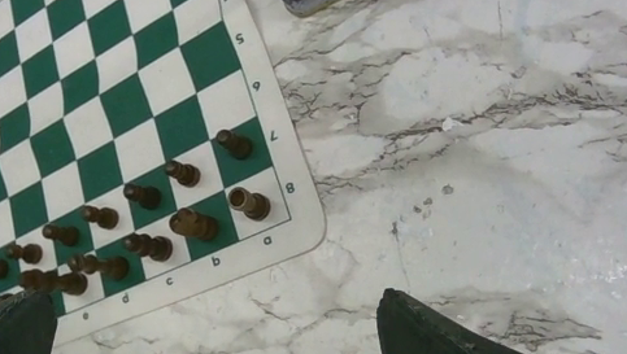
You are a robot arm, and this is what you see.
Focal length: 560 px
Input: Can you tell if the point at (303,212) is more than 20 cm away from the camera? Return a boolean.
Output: True
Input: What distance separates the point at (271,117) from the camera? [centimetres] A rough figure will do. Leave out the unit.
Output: 37
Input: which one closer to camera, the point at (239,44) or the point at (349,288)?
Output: point at (349,288)
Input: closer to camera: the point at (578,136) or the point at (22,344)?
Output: point at (22,344)
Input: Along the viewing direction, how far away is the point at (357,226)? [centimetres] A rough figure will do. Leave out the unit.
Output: 33
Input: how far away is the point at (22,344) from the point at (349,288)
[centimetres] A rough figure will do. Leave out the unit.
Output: 23
